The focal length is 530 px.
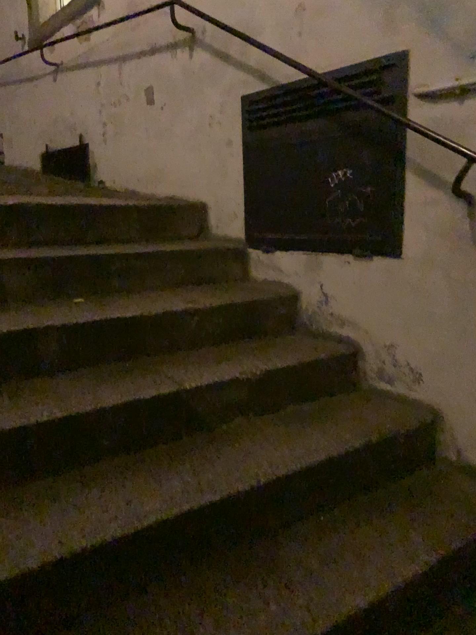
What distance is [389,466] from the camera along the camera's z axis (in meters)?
1.62

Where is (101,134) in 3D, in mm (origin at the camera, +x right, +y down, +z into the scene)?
(-813, -1060, 3162)

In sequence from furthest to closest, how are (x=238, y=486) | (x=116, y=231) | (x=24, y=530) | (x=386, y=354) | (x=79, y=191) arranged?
1. (x=79, y=191)
2. (x=116, y=231)
3. (x=386, y=354)
4. (x=238, y=486)
5. (x=24, y=530)

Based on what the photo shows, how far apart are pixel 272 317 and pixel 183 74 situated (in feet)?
4.14

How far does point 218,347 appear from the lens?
1879 millimetres

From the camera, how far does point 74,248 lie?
197 cm

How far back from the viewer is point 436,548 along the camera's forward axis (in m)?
1.32

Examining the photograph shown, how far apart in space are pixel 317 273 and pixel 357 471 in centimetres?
75

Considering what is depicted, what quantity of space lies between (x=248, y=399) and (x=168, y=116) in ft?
5.21

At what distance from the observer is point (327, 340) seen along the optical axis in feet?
6.49

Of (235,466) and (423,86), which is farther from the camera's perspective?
(423,86)

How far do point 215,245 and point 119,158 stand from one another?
1.17 m

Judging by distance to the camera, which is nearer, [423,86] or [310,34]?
[423,86]

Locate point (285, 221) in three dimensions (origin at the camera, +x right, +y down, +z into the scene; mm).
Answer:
(188, -351, 2059)

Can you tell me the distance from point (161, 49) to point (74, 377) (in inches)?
70.6

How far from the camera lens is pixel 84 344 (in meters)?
1.64

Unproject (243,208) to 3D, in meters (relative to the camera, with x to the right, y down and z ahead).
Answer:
(0.03, -0.44, 2.25)

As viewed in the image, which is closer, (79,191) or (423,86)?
(423,86)

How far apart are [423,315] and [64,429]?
1113 millimetres

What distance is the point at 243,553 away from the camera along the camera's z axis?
128 centimetres

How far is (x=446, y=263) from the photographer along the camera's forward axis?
1.57m

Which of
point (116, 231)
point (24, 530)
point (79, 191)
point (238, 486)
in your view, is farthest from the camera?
point (79, 191)

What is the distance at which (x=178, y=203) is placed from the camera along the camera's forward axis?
2.38 metres
